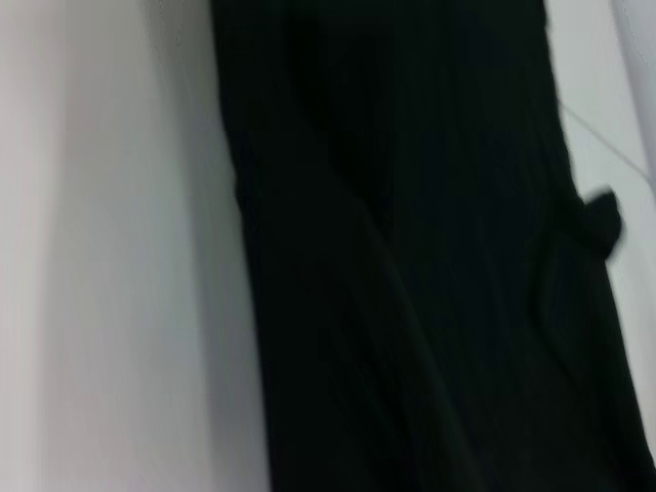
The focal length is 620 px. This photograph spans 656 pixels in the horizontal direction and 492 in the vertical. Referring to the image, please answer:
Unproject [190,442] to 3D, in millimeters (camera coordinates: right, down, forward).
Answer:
(-44, 65, 210)

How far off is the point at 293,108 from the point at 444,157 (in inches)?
5.44

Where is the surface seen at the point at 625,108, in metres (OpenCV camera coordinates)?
(0.405, -0.188, 0.839)

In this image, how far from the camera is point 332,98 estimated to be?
319 millimetres

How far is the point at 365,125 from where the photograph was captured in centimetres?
33.7

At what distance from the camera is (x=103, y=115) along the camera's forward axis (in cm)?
21.4

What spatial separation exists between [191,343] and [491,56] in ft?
1.24

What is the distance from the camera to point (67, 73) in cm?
20.7

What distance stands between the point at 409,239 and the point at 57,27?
0.675 ft

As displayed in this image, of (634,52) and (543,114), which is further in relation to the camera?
(634,52)

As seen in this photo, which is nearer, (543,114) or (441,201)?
(441,201)

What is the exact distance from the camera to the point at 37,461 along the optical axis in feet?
0.56

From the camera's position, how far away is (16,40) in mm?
197

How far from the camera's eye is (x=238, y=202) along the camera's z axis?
0.830 ft

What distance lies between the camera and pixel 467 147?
42.6 centimetres

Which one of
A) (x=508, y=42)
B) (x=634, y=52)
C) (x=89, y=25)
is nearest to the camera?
(x=89, y=25)

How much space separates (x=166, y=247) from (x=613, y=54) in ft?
2.70

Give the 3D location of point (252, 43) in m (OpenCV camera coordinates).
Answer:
(-0.031, -0.093, 0.283)

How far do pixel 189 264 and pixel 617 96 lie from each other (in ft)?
2.51

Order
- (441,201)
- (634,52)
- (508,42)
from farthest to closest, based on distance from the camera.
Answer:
(634,52) > (508,42) > (441,201)

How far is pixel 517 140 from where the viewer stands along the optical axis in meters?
0.50

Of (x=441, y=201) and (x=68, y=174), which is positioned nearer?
(x=68, y=174)

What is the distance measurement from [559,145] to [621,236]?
0.17 meters
